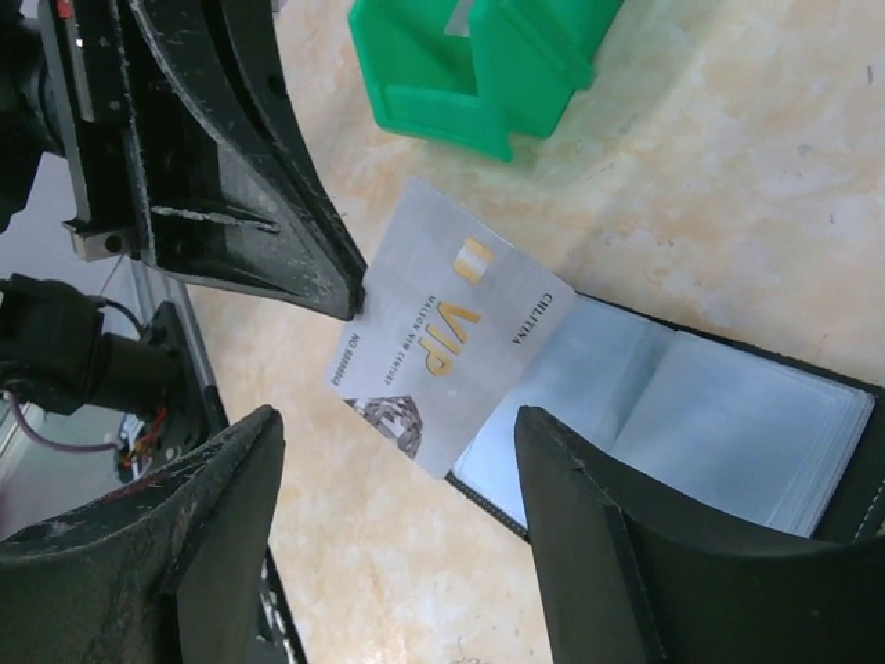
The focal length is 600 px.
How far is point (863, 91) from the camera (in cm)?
20.7
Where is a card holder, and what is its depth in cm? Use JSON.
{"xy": [884, 455], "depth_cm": 16.9}
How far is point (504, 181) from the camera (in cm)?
32.0
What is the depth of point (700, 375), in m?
0.208
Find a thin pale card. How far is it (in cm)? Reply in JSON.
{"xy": [468, 305], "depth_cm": 16.0}
